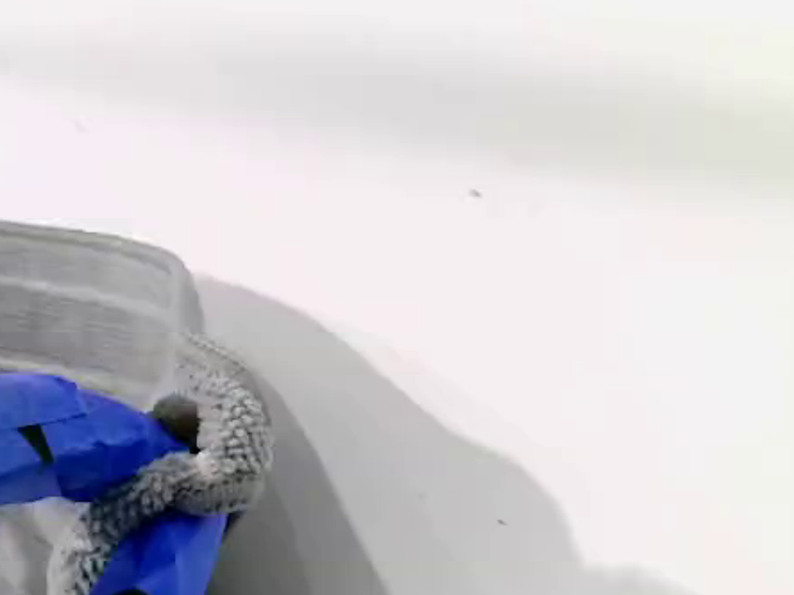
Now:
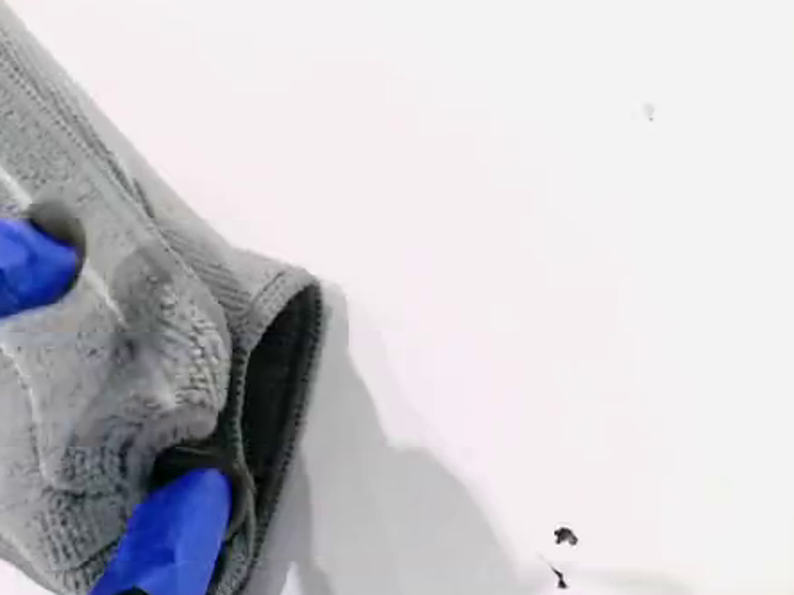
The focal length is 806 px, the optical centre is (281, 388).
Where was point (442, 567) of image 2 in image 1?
out of view
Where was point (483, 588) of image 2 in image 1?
out of view
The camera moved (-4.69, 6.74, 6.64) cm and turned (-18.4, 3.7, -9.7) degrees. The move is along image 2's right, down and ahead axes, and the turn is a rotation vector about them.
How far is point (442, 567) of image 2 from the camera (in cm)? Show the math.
Match in image 1: out of view, so can't triangulate
Depth ≈ 16.3 cm
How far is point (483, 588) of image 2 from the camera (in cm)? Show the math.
Match in image 1: out of view, so can't triangulate
Depth ≈ 15.9 cm
